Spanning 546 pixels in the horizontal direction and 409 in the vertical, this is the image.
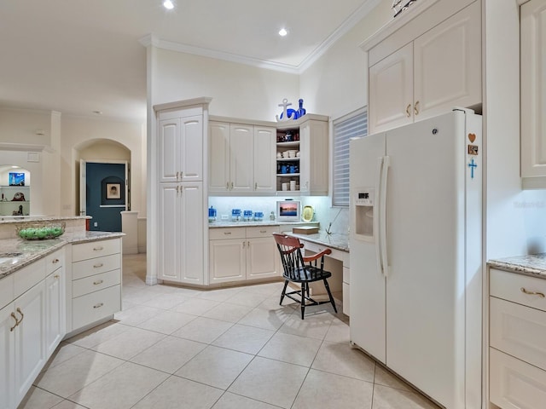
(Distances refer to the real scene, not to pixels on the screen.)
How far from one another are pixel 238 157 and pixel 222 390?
314cm

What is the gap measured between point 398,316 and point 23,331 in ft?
7.52

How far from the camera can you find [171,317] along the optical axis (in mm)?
3137

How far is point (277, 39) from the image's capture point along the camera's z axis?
426cm

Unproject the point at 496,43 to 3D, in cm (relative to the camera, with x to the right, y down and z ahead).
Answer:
(125, -91, 164)

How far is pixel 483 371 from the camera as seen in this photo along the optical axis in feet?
5.43

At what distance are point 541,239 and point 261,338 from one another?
2.19 metres

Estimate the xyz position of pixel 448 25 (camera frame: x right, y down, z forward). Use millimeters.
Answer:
(1073, -1099, 1797)

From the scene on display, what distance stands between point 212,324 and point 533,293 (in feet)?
8.34

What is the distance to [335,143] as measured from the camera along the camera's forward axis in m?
4.26

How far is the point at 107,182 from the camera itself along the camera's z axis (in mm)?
7906

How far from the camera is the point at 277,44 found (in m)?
4.40

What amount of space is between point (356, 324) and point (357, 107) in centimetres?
256

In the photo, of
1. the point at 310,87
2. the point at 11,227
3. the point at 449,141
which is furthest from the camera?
the point at 310,87

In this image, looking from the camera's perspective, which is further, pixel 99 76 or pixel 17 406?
pixel 99 76

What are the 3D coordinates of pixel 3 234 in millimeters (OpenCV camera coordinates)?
(-2458, 277, 2680)

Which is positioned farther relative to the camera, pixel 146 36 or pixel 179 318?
pixel 146 36

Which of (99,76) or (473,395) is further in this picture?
(99,76)

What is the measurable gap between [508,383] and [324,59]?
4269 mm

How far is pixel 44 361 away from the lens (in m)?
2.05

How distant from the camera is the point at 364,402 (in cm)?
178

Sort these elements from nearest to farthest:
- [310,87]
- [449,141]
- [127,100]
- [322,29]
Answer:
[449,141] < [322,29] < [310,87] < [127,100]

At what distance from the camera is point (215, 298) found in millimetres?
3730
